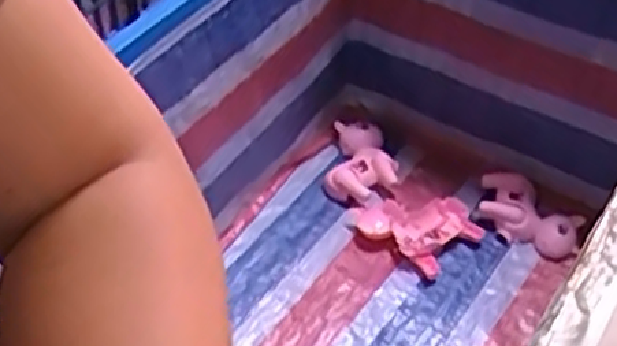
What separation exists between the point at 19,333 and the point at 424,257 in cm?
103.3

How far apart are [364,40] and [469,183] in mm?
291

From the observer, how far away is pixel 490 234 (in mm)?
1334

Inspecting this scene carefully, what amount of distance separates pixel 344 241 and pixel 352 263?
0.053 m

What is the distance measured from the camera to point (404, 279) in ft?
4.196

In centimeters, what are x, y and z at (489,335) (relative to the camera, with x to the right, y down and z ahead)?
(24.3, 21.9, 121.2)

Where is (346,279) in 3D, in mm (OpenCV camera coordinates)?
(54, 150, 1272)

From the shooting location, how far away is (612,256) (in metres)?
0.428

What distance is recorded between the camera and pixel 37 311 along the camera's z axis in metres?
0.303

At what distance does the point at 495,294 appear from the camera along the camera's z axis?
1.262 meters

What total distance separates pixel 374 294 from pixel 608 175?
38.8cm

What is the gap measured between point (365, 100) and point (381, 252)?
32.5 centimetres

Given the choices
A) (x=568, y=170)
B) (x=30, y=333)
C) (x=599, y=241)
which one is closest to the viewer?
(x=30, y=333)

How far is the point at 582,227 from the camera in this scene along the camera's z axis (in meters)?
1.320

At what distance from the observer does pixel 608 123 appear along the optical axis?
1.259 m

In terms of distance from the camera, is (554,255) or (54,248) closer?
(54,248)

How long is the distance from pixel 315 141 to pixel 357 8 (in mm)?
229

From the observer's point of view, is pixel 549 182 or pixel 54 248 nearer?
pixel 54 248

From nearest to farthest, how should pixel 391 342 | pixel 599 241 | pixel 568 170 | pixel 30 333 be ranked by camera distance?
1. pixel 30 333
2. pixel 599 241
3. pixel 391 342
4. pixel 568 170

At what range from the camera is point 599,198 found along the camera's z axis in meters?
1.337

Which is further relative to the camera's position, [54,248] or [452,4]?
[452,4]

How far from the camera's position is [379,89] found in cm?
151.3

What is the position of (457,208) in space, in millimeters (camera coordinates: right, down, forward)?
(222, 53, 1340)
